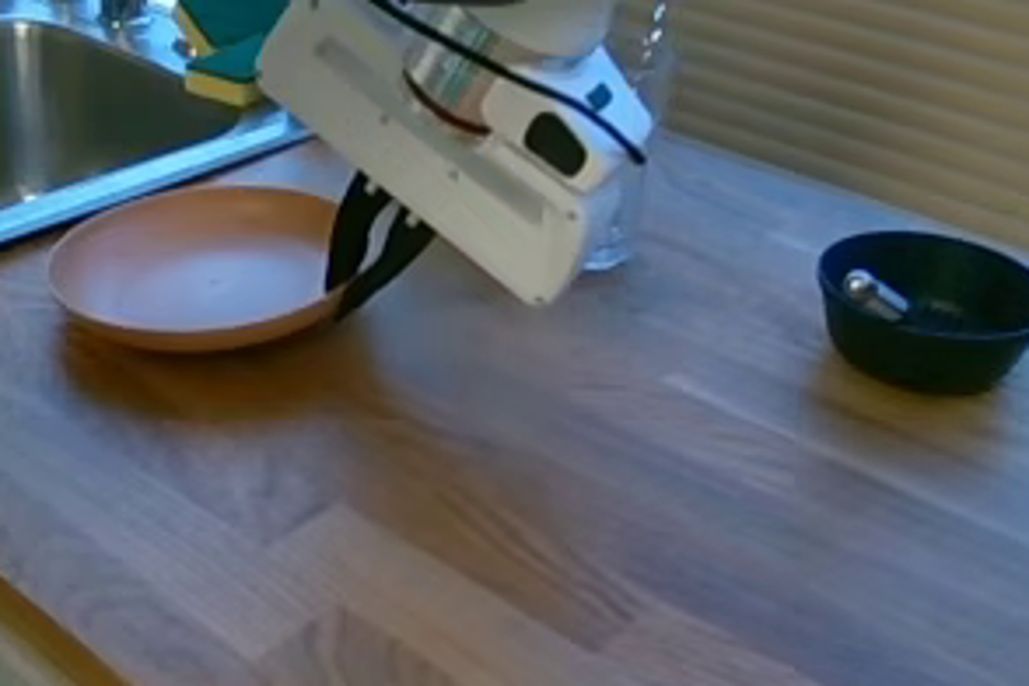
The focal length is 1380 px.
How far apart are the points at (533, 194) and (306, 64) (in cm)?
13.4
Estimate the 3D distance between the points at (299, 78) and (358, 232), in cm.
8.8
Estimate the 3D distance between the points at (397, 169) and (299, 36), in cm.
8.2
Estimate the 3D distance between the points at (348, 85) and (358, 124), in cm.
2.0
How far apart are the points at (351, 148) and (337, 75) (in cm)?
3.8
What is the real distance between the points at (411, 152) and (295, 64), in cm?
7.5
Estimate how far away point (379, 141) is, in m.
0.689
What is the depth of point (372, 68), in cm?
67.4
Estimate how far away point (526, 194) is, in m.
0.660
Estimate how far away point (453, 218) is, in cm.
68.6
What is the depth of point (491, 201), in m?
0.670
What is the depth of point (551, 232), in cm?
65.9
